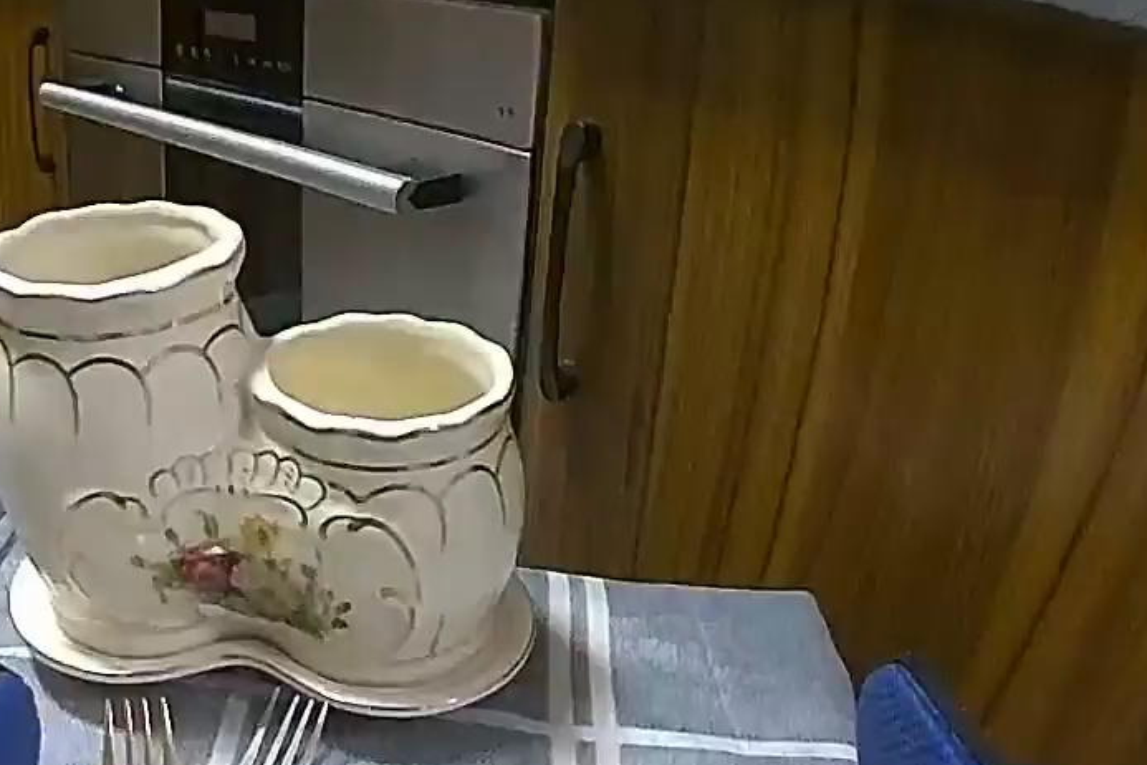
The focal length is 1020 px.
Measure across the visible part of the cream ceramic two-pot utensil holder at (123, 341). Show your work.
Physical size ≈ 15.1 cm
Opposite edges: (113, 203), (133, 655)
Size in the image = sqrt((133 - 113)^2 + (655 - 203)^2) = 452 px
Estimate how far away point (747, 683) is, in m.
0.353
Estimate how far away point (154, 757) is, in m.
0.309
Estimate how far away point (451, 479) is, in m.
0.288
